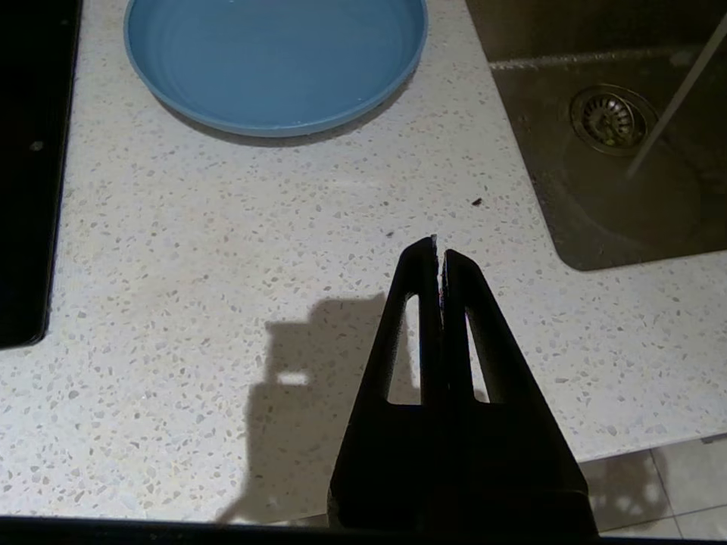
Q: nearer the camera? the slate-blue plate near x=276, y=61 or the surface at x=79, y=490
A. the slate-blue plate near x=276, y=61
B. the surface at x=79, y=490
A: B.
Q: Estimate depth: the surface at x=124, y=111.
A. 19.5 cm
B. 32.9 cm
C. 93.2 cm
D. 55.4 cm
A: B.
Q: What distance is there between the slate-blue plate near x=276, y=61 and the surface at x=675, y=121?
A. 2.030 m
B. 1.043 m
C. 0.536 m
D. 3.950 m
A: C.
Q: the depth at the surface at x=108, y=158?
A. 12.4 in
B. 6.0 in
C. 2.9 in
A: A.
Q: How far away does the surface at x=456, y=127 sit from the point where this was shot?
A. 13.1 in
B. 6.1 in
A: A.
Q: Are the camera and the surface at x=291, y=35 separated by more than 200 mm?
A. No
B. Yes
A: B.
